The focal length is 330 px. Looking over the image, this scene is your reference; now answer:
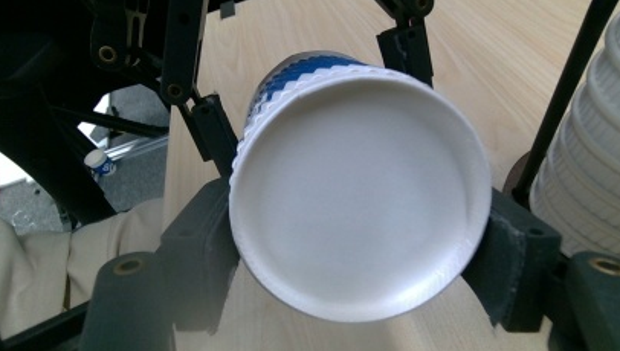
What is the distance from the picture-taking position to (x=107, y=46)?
0.103 metres

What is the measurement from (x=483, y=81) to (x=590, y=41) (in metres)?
0.155

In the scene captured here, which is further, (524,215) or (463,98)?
(463,98)

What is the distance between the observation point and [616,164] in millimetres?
115

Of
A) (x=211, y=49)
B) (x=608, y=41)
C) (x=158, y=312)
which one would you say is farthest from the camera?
(x=211, y=49)

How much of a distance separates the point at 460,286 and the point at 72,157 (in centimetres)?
48.6

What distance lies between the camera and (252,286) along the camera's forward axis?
0.196 m

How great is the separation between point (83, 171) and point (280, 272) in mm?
500

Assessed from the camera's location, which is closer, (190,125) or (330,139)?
(330,139)

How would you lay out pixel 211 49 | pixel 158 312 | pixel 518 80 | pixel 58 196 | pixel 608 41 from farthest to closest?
pixel 58 196
pixel 211 49
pixel 518 80
pixel 608 41
pixel 158 312

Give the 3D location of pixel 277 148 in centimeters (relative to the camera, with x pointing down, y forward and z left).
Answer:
(-0.6, 6.9, 0.7)

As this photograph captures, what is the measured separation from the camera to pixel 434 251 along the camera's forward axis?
0.250 ft

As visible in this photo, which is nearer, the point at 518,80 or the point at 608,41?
the point at 608,41

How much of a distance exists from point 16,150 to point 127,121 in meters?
0.904

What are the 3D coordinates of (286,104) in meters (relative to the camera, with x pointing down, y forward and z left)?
(-0.014, 0.065, 0.005)

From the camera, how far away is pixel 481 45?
288mm

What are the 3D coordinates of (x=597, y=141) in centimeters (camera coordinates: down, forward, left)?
(-1.3, 11.9, -10.5)

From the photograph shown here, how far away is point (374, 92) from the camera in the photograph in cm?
6.5

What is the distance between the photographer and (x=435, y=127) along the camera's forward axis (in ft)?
0.223

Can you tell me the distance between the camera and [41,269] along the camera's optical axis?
0.998ft

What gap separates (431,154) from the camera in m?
0.071

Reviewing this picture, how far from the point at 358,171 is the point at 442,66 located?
0.830 feet

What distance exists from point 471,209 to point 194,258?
60 mm
